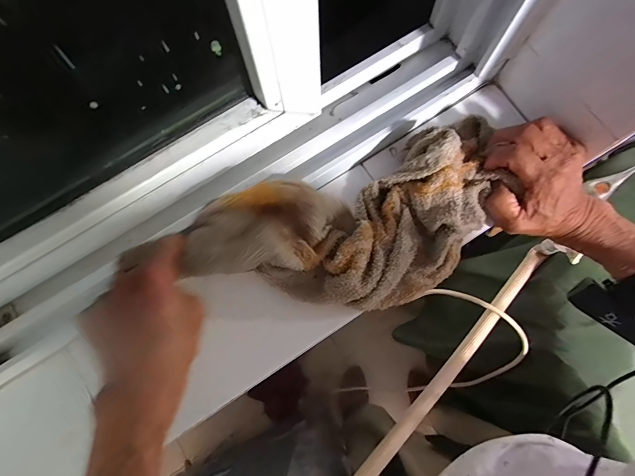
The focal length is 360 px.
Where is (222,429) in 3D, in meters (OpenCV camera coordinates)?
(-0.289, 0.578, 1.080)

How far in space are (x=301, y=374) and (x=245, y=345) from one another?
82.9 centimetres

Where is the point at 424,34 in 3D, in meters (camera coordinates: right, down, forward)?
(0.110, -0.210, 0.372)

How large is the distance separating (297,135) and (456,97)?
16.5cm

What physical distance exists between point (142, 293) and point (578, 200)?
37.7 centimetres

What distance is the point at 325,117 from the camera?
14.71 inches

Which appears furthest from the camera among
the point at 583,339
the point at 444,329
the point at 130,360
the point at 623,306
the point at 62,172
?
the point at 444,329

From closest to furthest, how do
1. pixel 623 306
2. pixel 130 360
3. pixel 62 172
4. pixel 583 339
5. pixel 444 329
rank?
1. pixel 130 360
2. pixel 62 172
3. pixel 623 306
4. pixel 583 339
5. pixel 444 329

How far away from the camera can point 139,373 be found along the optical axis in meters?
0.232

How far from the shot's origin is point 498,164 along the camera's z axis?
1.064 ft

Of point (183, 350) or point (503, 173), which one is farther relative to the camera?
point (503, 173)

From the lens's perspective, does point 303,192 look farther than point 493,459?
No

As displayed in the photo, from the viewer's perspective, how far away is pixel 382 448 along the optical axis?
38.4cm

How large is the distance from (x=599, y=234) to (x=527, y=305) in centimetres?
19.3

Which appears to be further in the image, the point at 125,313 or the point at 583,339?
the point at 583,339

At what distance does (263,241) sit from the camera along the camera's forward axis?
0.990ft

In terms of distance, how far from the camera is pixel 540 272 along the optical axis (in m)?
0.500

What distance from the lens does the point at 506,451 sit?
355 millimetres

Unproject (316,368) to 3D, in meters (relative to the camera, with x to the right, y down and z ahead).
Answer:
(-0.004, 0.401, 1.103)

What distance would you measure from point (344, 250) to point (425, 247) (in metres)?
0.080

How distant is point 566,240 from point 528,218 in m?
0.050

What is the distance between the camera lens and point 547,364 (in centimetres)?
47.9

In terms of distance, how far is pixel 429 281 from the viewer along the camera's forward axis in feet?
1.062
